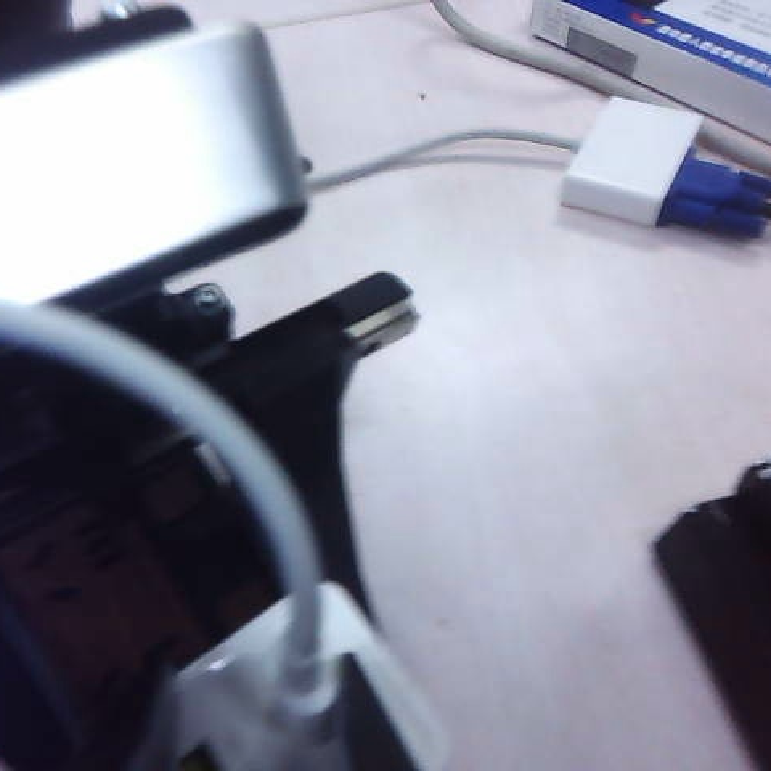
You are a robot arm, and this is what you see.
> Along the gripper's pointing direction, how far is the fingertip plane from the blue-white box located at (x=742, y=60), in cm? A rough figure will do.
28
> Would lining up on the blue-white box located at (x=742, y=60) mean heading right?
yes
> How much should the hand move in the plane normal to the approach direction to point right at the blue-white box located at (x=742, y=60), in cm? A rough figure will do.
right by 18, then up by 4
